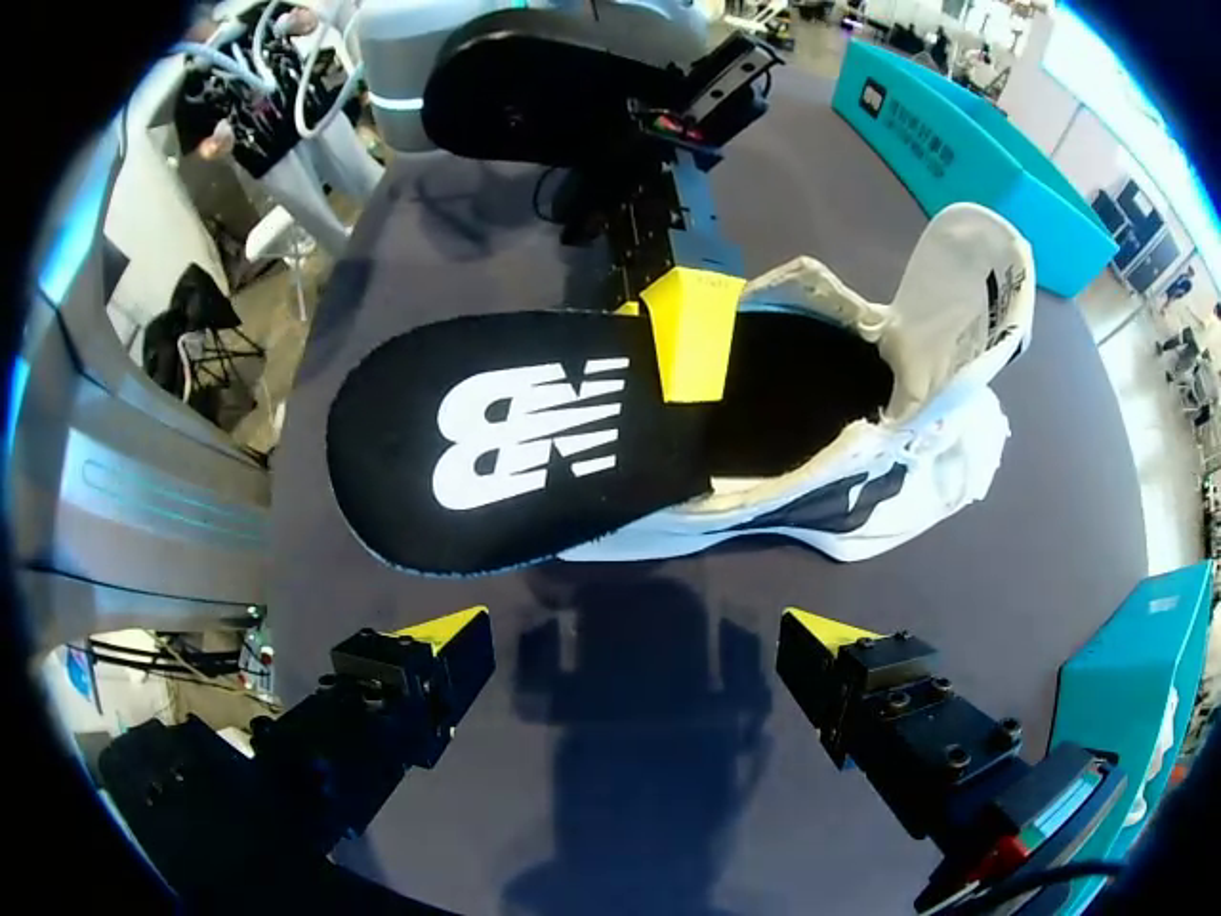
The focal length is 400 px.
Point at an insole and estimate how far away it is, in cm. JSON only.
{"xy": [498, 439], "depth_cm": 8.5}
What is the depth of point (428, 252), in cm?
28.1
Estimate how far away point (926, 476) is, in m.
0.157
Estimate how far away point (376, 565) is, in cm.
20.9
